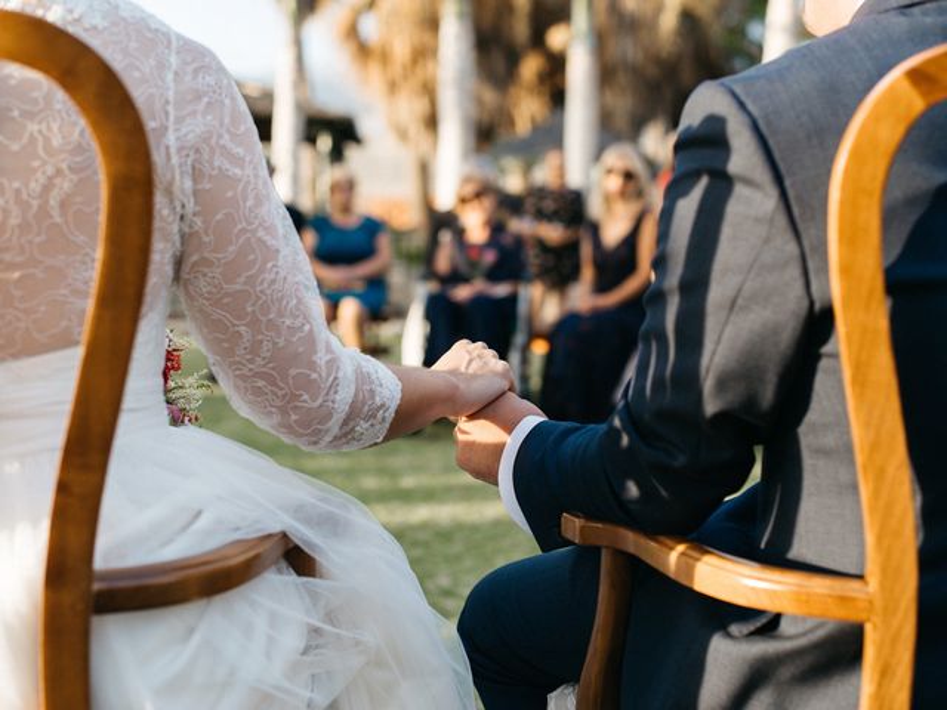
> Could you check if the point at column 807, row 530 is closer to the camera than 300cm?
yes
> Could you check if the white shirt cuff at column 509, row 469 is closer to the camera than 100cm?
no
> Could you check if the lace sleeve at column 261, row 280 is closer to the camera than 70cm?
no
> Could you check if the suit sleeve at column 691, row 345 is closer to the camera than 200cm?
yes
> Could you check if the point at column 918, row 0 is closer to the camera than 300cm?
yes
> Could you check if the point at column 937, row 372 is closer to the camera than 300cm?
yes
